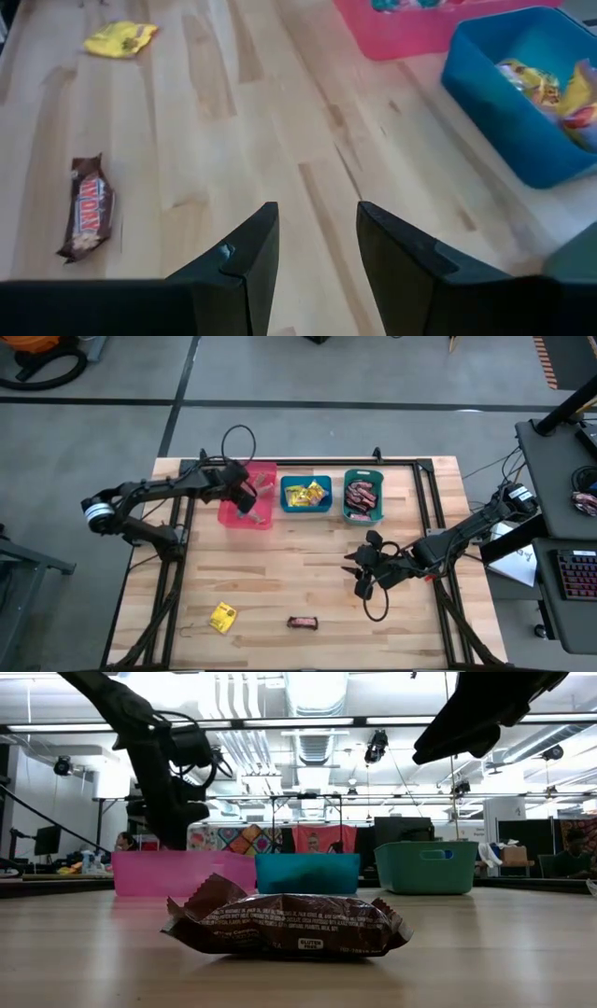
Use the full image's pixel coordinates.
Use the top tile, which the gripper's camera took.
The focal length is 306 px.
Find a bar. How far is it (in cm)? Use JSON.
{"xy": [88, 205], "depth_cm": 24.9}
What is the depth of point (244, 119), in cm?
33.0
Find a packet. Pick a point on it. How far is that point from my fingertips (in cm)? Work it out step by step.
Where the fingertips would meet: pixel (326, 218), depth ≈ 10.9 cm
Packet: pixel (119, 37), depth ≈ 39.6 cm
Ahead = object depth - fingertip depth = 39.6 - 10.9 = 28.7 cm
Right of the fingertips ≈ -24.3 cm
Down from the fingertips ≈ -18.7 cm
Total distance = sqrt(ahead^2 + right^2 + down^2) = sqrt(28.7^2 + (-24.3)^2 + (-18.7)^2) = 42.0 cm
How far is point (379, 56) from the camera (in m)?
0.381
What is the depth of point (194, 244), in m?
0.255
